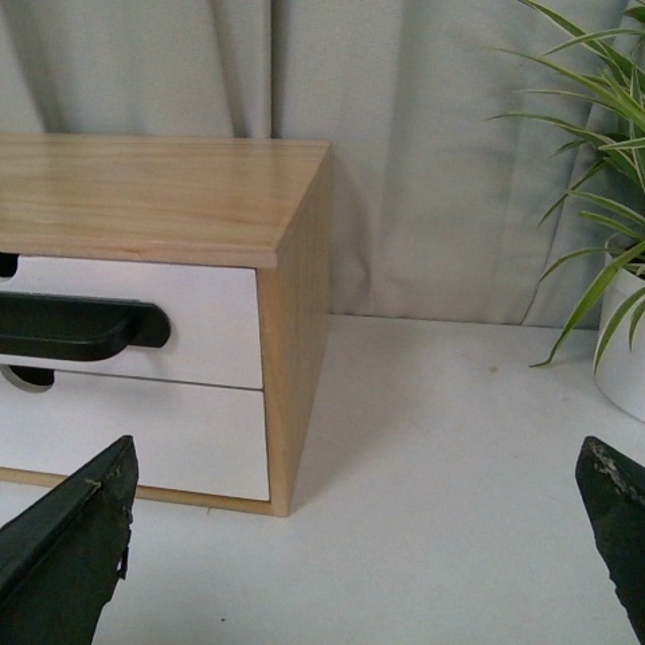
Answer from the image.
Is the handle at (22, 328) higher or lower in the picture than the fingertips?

higher

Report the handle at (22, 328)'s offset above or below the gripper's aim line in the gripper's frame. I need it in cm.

7.8 centimeters down

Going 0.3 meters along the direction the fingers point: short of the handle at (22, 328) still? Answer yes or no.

no

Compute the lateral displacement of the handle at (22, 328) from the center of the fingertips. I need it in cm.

16.5 centimeters to the left

